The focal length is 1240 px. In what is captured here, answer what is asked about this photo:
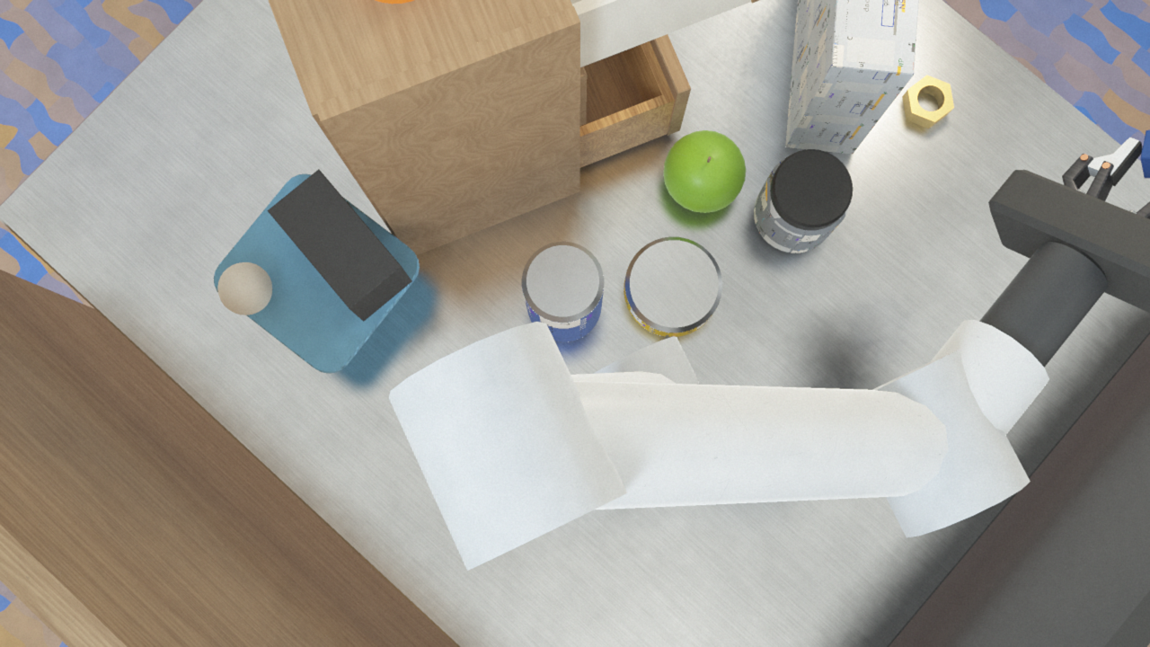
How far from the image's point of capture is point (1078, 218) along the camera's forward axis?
732 mm

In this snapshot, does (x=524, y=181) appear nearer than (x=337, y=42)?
No

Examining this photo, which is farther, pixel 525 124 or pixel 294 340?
pixel 294 340

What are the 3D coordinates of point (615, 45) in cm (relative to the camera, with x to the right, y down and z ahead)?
(2.8, -19.0, 84.9)

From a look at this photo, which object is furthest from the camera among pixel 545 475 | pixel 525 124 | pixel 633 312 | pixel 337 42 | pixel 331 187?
pixel 633 312

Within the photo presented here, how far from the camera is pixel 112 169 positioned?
1129 mm

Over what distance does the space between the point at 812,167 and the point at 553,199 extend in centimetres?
23.4

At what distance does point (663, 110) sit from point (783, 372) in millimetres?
254

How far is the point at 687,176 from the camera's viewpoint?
3.488 feet

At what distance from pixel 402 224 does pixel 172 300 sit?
0.254 m

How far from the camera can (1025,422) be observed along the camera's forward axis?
1092 mm

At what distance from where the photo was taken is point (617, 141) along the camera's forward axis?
1.082 meters

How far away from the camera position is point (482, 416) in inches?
20.45

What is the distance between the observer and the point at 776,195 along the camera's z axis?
1.024 meters

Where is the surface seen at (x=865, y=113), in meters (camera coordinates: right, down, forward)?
(0.238, -0.172, 1.018)

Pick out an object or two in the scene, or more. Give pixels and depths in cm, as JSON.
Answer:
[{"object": "can", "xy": [672, 287], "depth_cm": 107.5}, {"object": "jar", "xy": [803, 200], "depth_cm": 102.4}]

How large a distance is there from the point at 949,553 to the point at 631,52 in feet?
1.693

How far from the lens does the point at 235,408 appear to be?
3.596 ft
